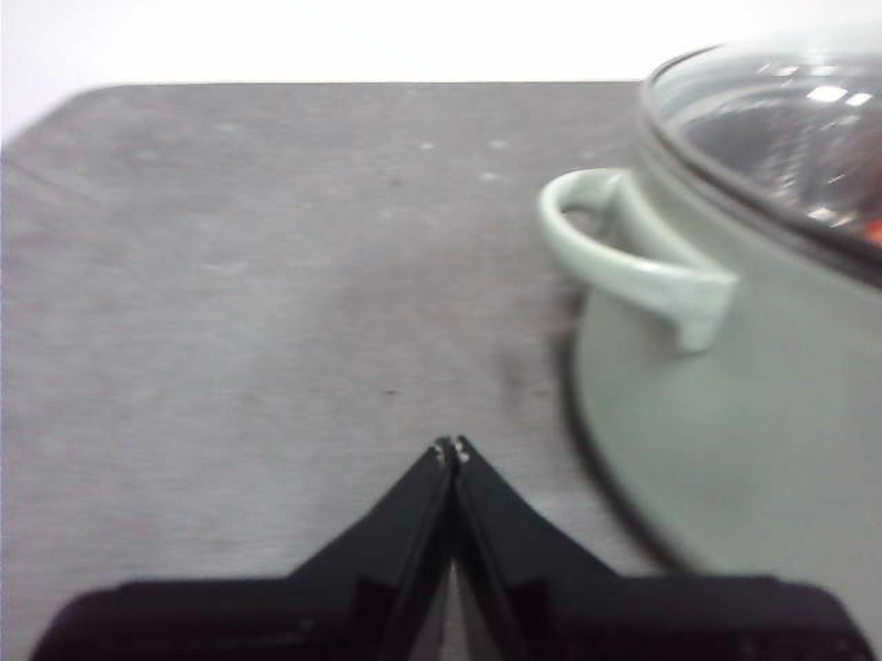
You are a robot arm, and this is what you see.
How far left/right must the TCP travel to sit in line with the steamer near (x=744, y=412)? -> right by 81 mm
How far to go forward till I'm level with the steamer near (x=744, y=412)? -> 40 mm
